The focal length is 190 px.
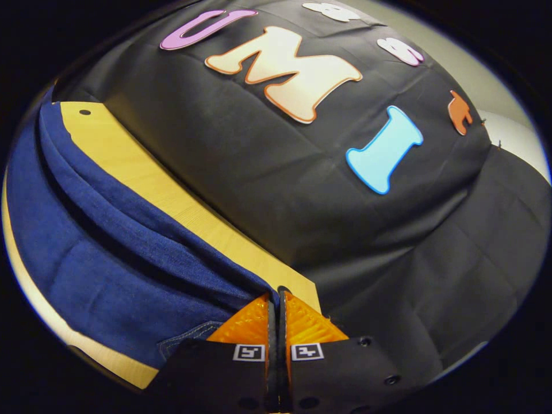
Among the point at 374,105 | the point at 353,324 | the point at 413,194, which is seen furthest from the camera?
the point at 353,324

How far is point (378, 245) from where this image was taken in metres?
0.537

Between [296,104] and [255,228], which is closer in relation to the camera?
[296,104]

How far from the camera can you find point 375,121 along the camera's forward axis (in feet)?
1.114

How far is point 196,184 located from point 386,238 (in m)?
0.610

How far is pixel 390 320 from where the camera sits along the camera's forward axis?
48.2cm

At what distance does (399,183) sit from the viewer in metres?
0.401

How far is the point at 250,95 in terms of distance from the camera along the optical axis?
324mm

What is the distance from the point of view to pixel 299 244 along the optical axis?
52.5 centimetres

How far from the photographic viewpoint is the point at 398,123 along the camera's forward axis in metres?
0.339

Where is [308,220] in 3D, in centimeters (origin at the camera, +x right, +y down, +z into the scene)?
(8.4, 3.9, 46.8)

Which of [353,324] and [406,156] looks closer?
[406,156]

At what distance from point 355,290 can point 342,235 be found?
1.170ft

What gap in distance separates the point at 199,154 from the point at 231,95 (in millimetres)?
173

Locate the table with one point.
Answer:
(151, 178)

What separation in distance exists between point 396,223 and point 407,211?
56mm

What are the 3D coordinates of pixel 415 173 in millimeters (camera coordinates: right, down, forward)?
(382, -106, 391)

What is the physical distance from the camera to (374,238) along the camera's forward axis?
1.692ft
